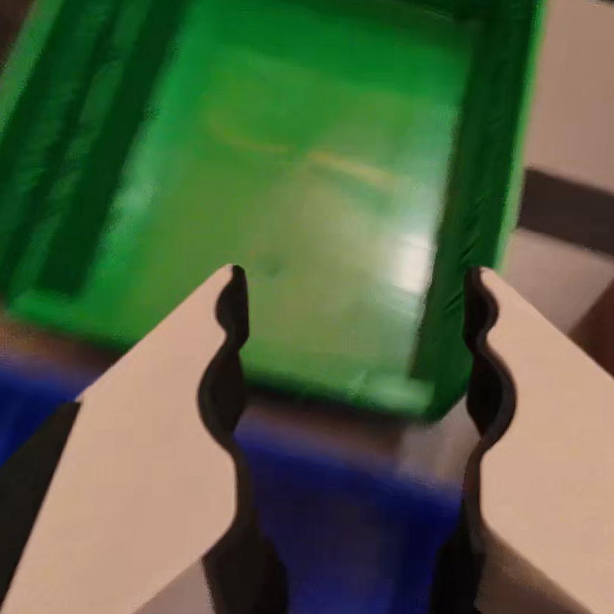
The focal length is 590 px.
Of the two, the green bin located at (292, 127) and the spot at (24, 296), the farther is the green bin located at (292, 127).
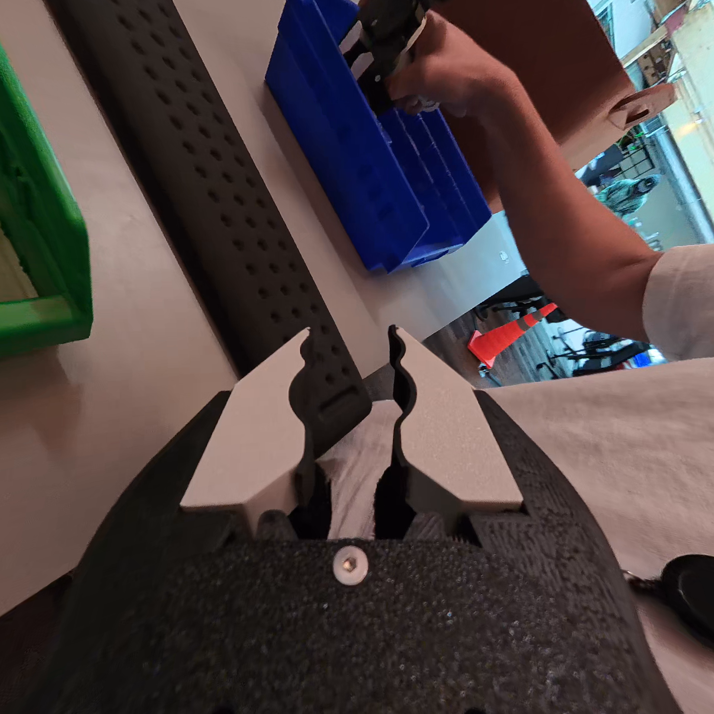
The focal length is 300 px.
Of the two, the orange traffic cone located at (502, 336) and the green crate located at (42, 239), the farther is the orange traffic cone.
